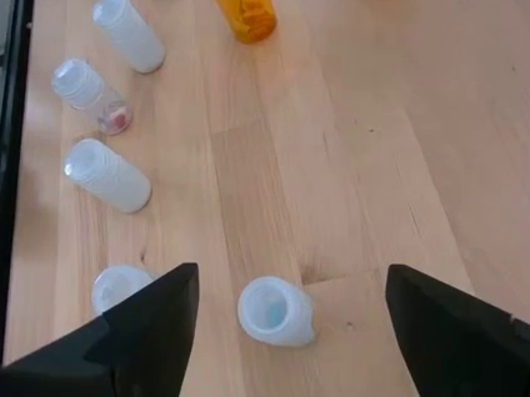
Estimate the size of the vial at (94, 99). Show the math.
Actual span ≈ 6.7 cm
Endpoints: (59, 66), (124, 128)
Span in the image = √((124 − 59)² + (128 − 66)²) = 90 px
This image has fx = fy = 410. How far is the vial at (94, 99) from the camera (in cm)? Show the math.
Depth = focal length × actual span / span in the image = 410 × 6.7 / 90 = 30.5 cm
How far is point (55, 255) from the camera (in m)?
0.32
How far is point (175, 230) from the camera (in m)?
0.30
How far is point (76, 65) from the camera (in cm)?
29.8
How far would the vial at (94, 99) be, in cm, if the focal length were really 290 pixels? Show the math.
Depth = focal length × actual span / span in the image = 290 × 6.7 / 90 = 21.6 cm
